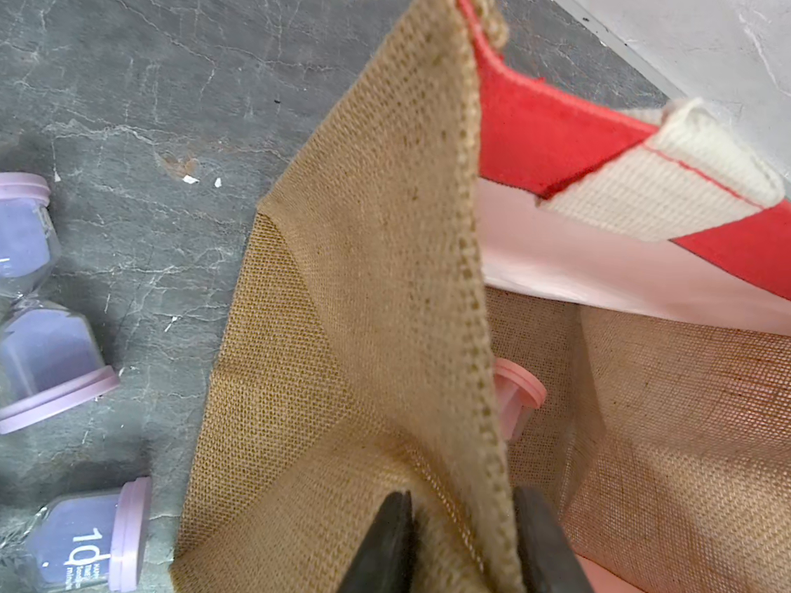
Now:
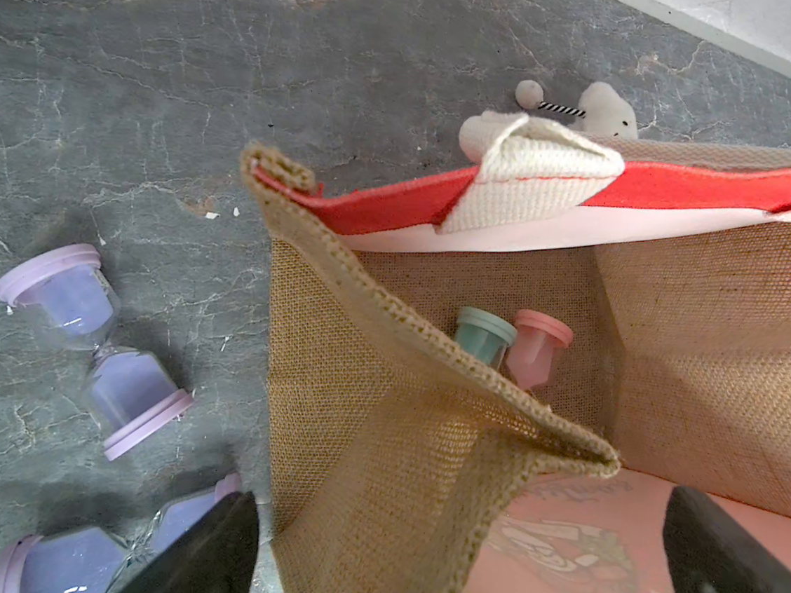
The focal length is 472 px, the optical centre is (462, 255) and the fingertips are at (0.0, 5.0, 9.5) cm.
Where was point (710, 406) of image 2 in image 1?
[696, 512]
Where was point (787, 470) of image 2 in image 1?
out of view
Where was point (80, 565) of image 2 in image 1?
out of view
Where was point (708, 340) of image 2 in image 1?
[708, 441]
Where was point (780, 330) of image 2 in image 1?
out of view
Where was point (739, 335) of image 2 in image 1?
[745, 445]
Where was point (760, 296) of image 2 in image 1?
[768, 409]
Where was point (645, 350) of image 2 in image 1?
[629, 434]
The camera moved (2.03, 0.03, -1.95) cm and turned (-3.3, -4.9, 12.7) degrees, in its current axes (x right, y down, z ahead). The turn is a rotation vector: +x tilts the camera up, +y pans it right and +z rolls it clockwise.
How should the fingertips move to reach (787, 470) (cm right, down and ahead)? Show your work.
In image 1: out of view, so can't triangulate
Depth by eye ≈ 20.8 cm
Right of the camera ≈ 14.4 cm
Down from the camera ≈ 8.9 cm
From the fingertips = (right, down, depth) - fingertips = (14.4, 8.9, 20.8) - (0.0, 5.0, 9.5) = (14.4, 3.9, 11.3) cm
Between the fingers? no
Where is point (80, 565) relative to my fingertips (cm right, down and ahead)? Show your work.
In image 1: out of view, so can't triangulate
Depth by eye ≈ 22.6 cm
Right of the camera ≈ -18.4 cm
Down from the camera ≈ 14.0 cm
From the fingertips = (right, down, depth) - fingertips = (-18.4, 14.0, 22.6) - (0.0, 5.0, 9.5) = (-18.4, 9.0, 13.1) cm
Between the fingers? no
